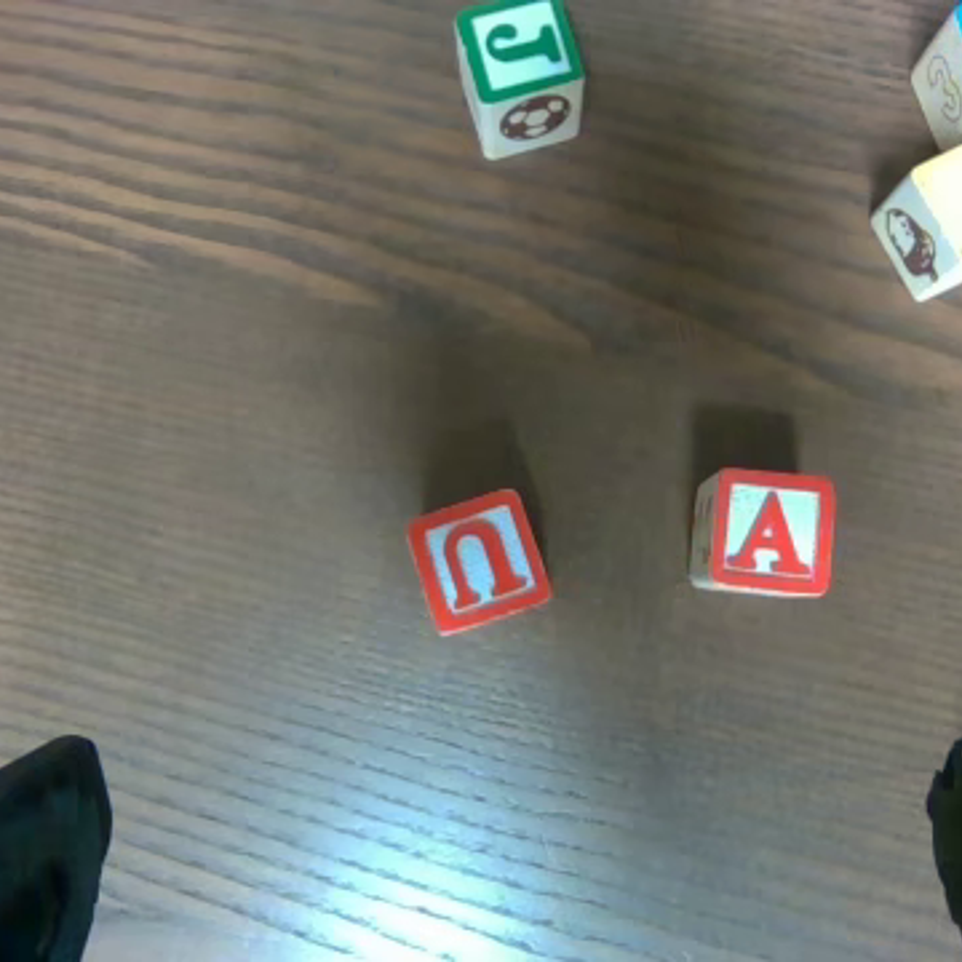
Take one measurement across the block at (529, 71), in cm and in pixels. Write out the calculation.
Actual span ≈ 3.2 cm
Opposite edges: (466, 88), (580, 59)
Span in pixels = √((580 − 466)² + (88 − 59)²) = 118 px
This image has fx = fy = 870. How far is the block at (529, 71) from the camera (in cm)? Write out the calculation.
Distance = focal length × actual span ÷ span in pixels = 870 × 3.2 ÷ 118 = 23.6 cm
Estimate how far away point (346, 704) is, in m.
0.243
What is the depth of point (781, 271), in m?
0.258
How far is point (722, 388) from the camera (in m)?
0.254
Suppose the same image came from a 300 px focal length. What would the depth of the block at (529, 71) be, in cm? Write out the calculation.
Distance = focal length × actual span ÷ span in pixels = 300 × 3.2 ÷ 118 = 8.1 cm
